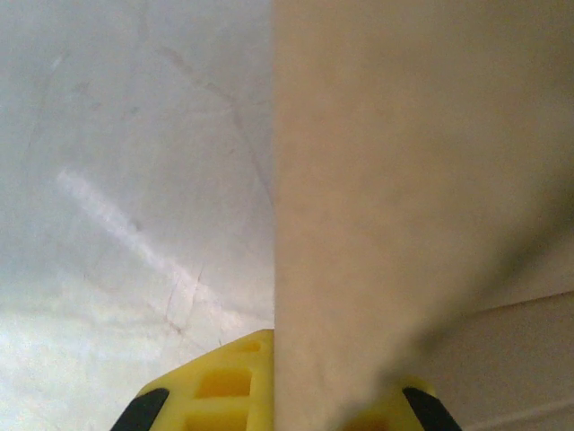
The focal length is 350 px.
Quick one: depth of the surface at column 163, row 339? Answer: about 0.160 m
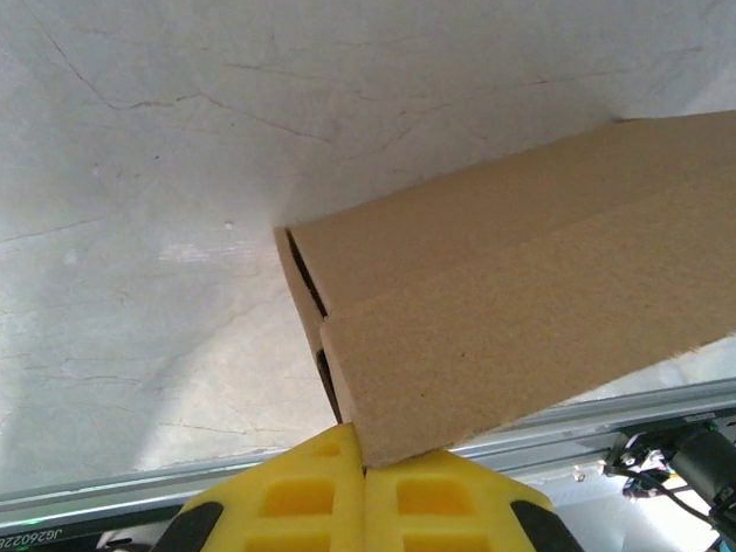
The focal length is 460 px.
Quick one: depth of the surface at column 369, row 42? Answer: about 0.199 m
